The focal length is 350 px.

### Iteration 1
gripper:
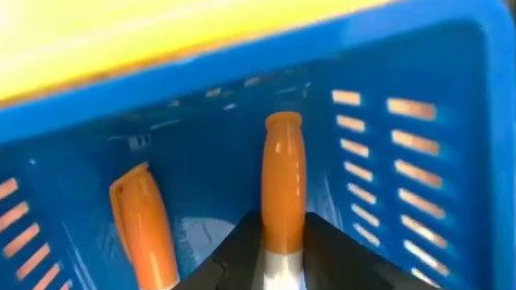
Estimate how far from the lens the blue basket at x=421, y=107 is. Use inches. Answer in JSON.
{"estimate_in": 2.6}
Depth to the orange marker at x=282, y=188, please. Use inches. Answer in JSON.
{"estimate_in": 3.6}

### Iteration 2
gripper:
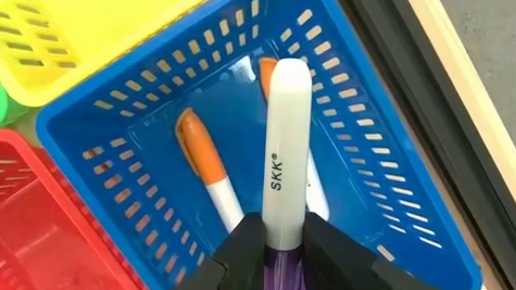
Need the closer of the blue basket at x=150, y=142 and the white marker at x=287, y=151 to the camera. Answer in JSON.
{"estimate": "white marker"}
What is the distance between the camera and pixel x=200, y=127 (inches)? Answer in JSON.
{"estimate_in": 6.7}

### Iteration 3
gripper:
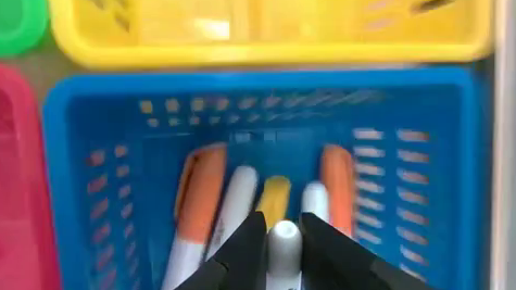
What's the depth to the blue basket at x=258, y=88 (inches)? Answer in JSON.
{"estimate_in": 3.5}
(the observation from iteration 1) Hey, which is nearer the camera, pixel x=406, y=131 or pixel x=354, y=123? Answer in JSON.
{"estimate": "pixel x=406, y=131"}
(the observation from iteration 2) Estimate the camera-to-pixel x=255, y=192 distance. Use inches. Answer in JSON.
{"estimate_in": 7.3}
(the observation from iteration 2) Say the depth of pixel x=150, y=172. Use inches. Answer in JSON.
{"estimate_in": 7.0}
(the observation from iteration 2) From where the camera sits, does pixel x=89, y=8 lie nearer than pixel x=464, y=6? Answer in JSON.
{"estimate": true}
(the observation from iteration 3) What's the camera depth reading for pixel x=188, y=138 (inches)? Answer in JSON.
{"estimate_in": 5.5}
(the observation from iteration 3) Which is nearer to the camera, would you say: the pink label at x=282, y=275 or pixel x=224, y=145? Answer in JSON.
{"estimate": "pink label at x=282, y=275"}
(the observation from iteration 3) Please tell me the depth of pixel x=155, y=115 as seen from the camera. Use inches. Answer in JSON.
{"estimate_in": 4.3}
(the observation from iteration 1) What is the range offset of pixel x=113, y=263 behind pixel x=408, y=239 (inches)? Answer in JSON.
{"estimate_in": 0.9}
